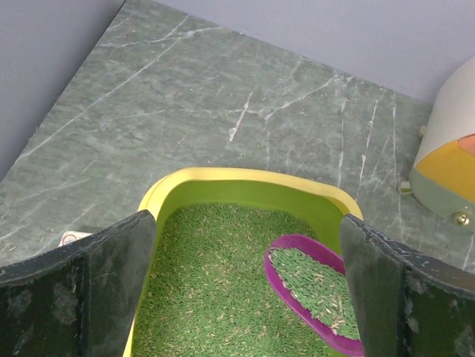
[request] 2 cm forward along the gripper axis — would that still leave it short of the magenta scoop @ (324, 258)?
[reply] yes
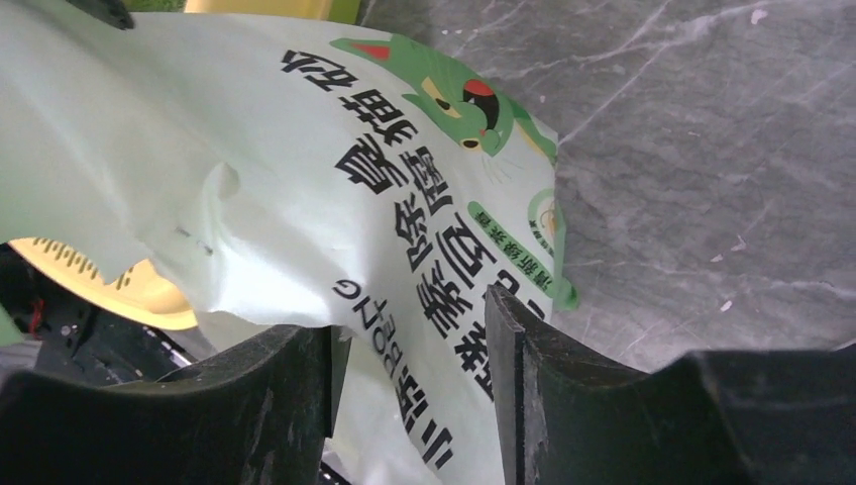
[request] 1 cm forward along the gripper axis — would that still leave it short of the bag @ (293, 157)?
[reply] yes
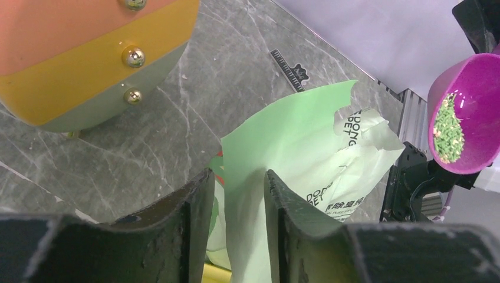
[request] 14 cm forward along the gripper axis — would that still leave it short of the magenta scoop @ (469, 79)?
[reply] no
